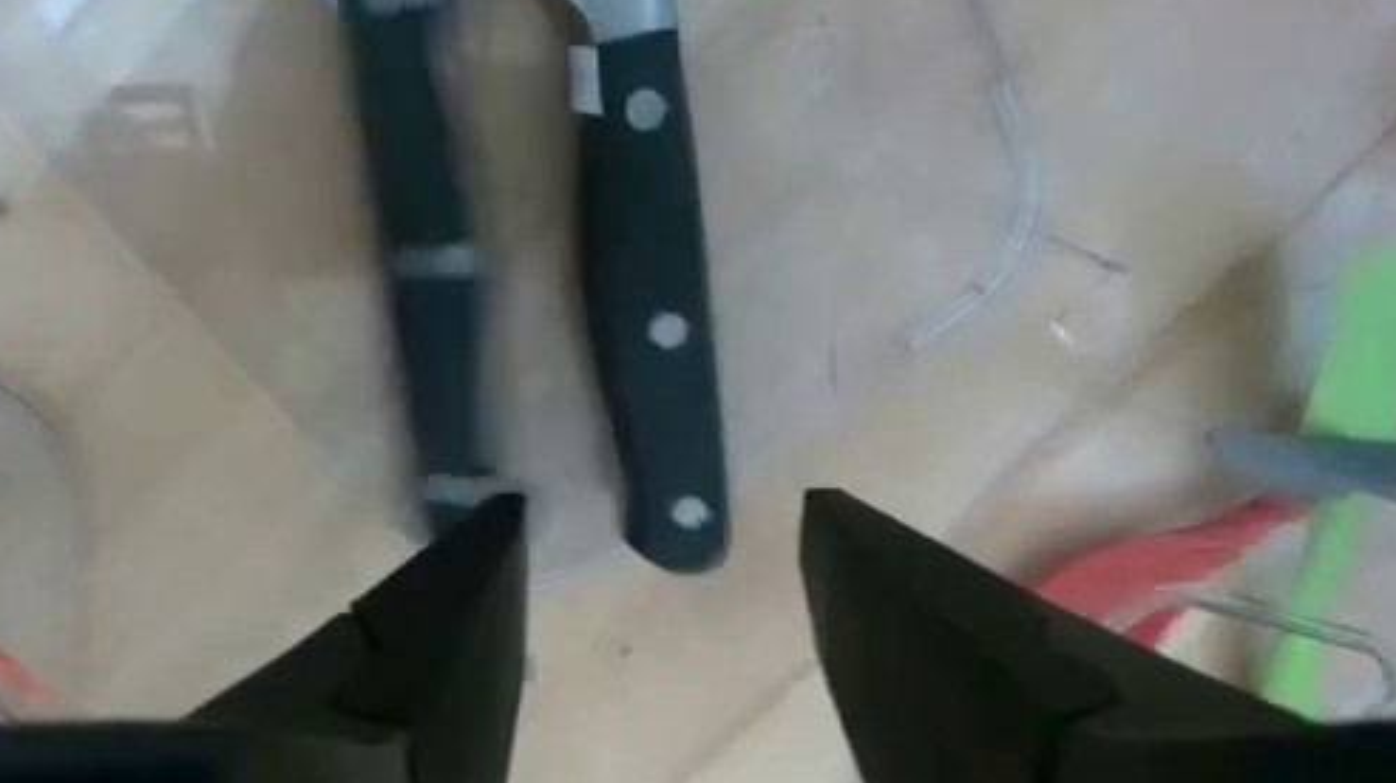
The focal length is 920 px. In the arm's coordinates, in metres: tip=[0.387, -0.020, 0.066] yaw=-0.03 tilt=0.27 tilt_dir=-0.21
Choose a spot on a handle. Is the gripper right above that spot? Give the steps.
Handle: at (636, 163)
Going straight down, the gripper lands at: (540, 341)
Offset right in the picture ≈ 0.011 m
Offset up in the picture ≈ 0.033 m
Picture right, in the arm's axes = (cos(yaw), sin(yaw)) = (cos(-0.03), sin(-0.03)) = (1.000, -0.030)
Picture up, in the arm's axes = (-sin(yaw), cos(yaw)) = (0.030, 1.000)
Move = offset right × picture right + offset up × picture up = 0.011 × (1.000, -0.030) + 0.033 × (0.030, 1.000) = (0.012, 0.033) m
New position = tip + move = (0.387, -0.020) + (0.012, 0.033) = (0.399, 0.013) m
Length of the move = √(0.012² + 0.033²) = 0.035 m
Lined up (within 0.02 m)? 0.035 ≥ 0.02, so no
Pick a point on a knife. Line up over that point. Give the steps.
Knife: at (656, 234)
Going straight down, the gripper lands at: (540, 341)
Offset right in the picture ≈ 0.014 m
Offset up in the picture ≈ 0.022 m
Picture right, in the arm's axes = (cos(yaw), sin(yaw)) = (cos(-0.03), sin(-0.03)) = (1.000, -0.030)
Picture up, in the arm's axes = (-sin(yaw), cos(yaw)) = (0.030, 1.000)
Move = offset right × picture right + offset up × picture up = 0.014 × (1.000, -0.030) + 0.022 × (0.030, 1.000) = (0.015, 0.022) m
New position = tip + move = (0.387, -0.020) + (0.015, 0.022) = (0.402, 0.002) m
Length of the move = √(0.015² + 0.022²) = 0.027 m
Lined up before the move (within 0.02 m)? 0.027 ≥ 0.02, so no
